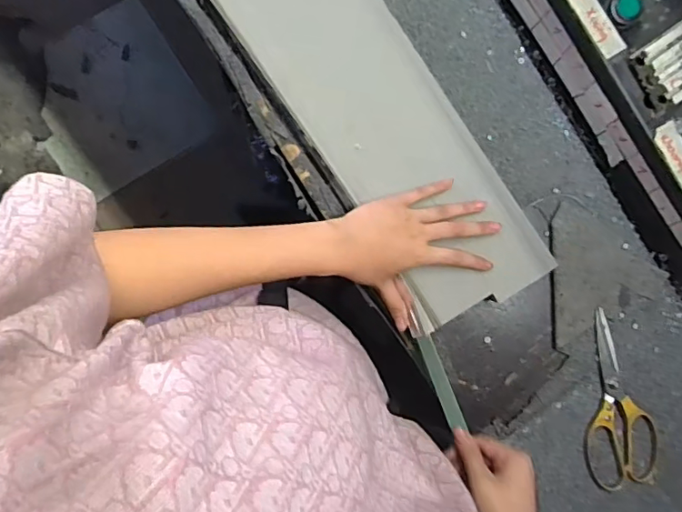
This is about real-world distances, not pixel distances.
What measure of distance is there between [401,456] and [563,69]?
0.427m

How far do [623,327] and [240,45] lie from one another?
1.685 feet

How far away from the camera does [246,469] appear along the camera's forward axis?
227 mm

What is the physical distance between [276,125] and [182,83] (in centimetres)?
105.4

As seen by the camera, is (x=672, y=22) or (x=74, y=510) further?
(x=672, y=22)

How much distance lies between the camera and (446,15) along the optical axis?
0.566 metres

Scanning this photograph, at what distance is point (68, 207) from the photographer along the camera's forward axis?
31.5 centimetres

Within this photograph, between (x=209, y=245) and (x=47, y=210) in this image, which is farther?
(x=209, y=245)

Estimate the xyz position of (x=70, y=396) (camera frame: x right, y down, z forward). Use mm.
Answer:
(-101, 52, 207)

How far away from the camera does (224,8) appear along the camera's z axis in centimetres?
53.1

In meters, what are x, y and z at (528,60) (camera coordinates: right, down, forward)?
(0.202, -0.210, 0.572)

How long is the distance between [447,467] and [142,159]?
134.7cm

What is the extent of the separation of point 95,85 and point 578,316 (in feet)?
4.467

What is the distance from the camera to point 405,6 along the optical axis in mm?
561

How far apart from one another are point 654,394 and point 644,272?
0.141m

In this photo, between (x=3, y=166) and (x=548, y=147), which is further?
(x=3, y=166)

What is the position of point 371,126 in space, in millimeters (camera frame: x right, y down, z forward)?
(31, -130, 541)

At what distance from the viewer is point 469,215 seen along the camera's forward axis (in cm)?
54.8

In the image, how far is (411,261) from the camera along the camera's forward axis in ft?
1.726

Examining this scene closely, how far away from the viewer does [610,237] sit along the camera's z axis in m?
0.599

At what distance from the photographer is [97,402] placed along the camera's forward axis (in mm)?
226

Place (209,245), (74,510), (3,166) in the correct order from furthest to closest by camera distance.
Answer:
(3,166) > (209,245) > (74,510)

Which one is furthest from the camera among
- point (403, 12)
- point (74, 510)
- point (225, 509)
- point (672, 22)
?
point (403, 12)
